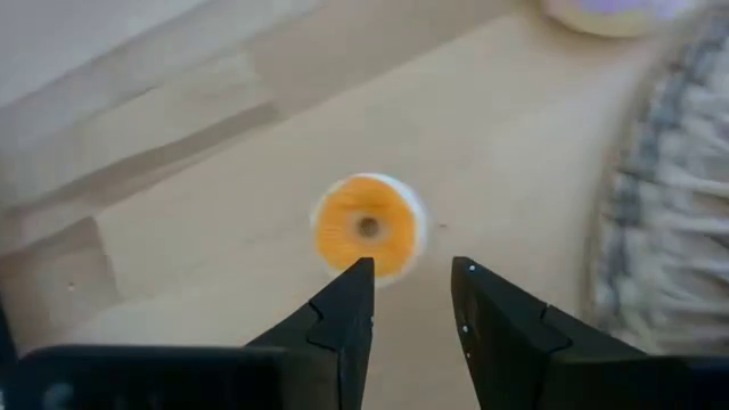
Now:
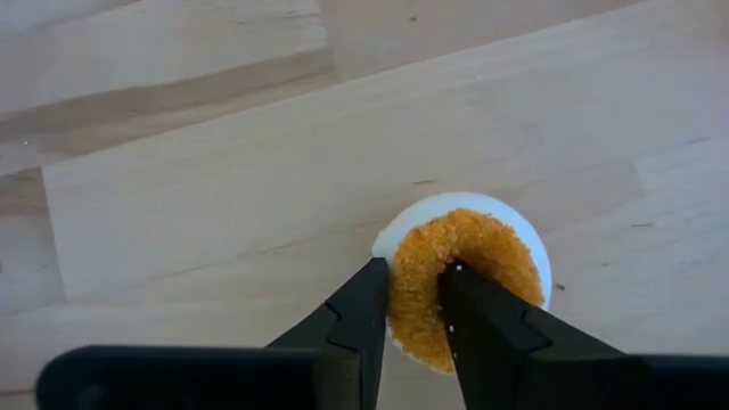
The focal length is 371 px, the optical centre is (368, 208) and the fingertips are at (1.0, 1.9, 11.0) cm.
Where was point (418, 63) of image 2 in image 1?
[330, 98]
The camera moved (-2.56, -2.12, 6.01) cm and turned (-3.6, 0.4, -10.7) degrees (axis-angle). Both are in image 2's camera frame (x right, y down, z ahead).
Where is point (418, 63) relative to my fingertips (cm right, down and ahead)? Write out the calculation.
Same point in image 1: (330, 98)
Lens distortion: small
Without the rotation = (330, 98) rotated by (3.6, -0.4, 10.7) degrees = (350, 67)
Disparity in x = 350 − 418 = -68 px
Pixels from centre = 350 − 368 = -18 px
Depth = (focal length × move right − pixels from centre × move ahead) / disparity = (371 × (-2.56) − (-18) × 6.01) / (-68) = (-949.76 − (-108.18)) / (-68) = -841.58 / (-68) = 12.4 cm
Right of the camera = (x − centre x) × depth / focal length = (418 − 368) × 12.4 / 371 = 1.7 cm
Down from the camera = (y − centre y) × depth / focal length = (63 − 208) × 12.4 / 371 = -4.8 cm
Offset = (right, down, depth) − fingertips = (1.7, -4.8, 12.4) − (1.0, 1.9, 11.0) = (0.7, -6.7, 1.4) cm
Would closing now pinch that exact spot? no
